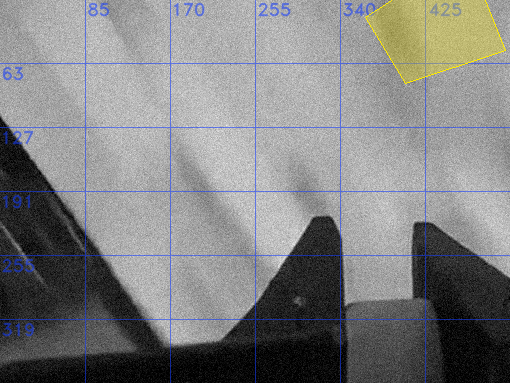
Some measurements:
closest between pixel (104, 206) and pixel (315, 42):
pixel (315, 42)
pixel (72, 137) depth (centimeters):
38
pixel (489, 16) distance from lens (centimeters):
28
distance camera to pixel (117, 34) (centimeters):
36
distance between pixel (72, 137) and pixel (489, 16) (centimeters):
29
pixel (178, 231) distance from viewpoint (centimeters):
37
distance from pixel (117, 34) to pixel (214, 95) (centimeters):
8
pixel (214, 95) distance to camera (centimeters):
35
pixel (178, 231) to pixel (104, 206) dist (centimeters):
6
